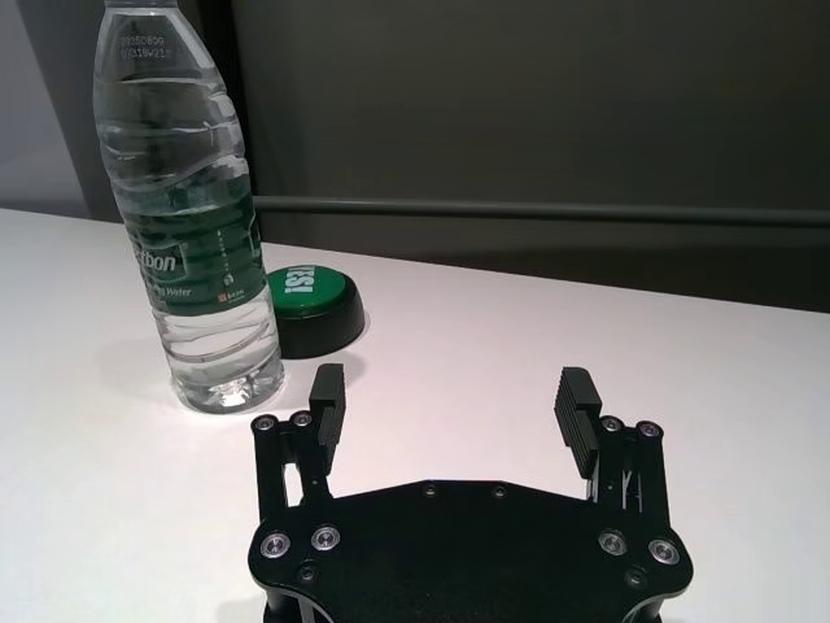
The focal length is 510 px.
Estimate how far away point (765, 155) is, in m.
0.780
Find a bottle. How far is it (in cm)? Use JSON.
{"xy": [165, 116], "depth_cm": 21.5}
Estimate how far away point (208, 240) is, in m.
0.243
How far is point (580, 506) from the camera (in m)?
0.108
